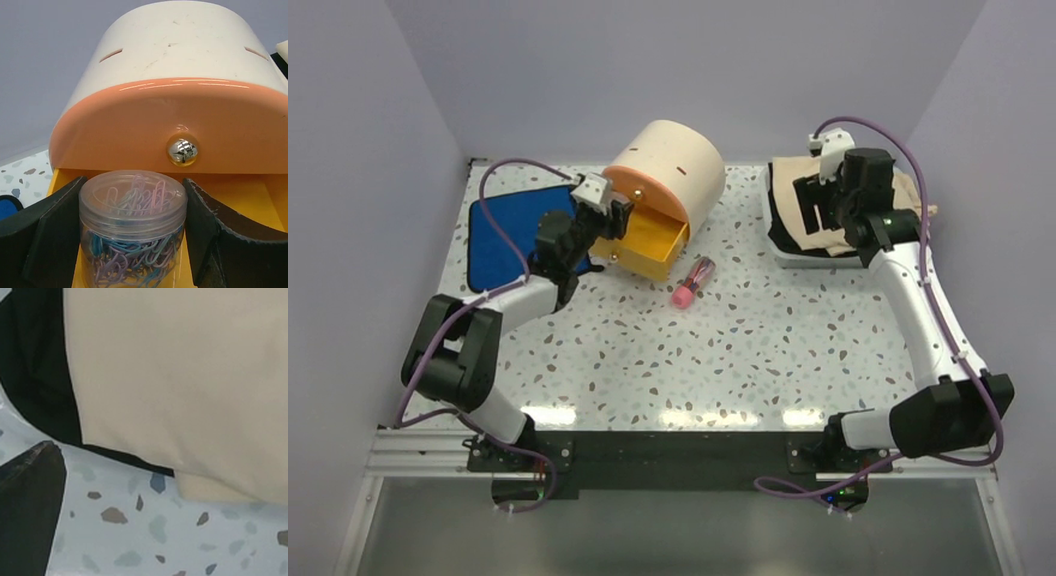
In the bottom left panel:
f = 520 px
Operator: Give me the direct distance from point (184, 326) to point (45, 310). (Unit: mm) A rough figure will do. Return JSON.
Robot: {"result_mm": 79}
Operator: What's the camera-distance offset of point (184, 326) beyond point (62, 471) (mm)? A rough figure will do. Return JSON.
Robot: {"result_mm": 106}
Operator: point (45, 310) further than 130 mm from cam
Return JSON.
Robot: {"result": true}
